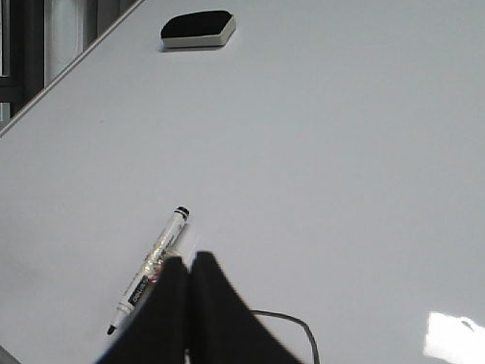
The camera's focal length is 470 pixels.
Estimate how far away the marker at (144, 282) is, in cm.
43.9
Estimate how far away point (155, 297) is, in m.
0.093
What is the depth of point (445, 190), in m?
0.404
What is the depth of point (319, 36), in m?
0.619
